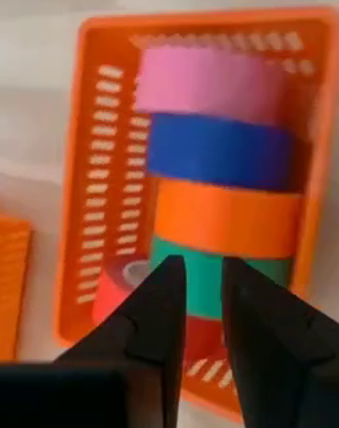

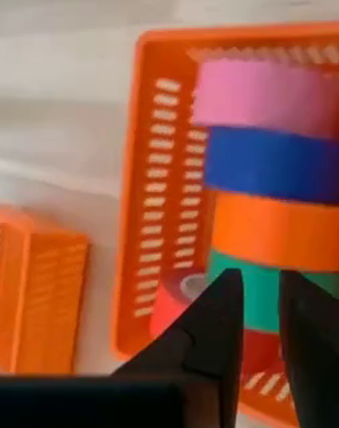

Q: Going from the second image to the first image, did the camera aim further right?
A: yes
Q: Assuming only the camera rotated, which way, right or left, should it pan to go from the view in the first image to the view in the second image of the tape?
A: left
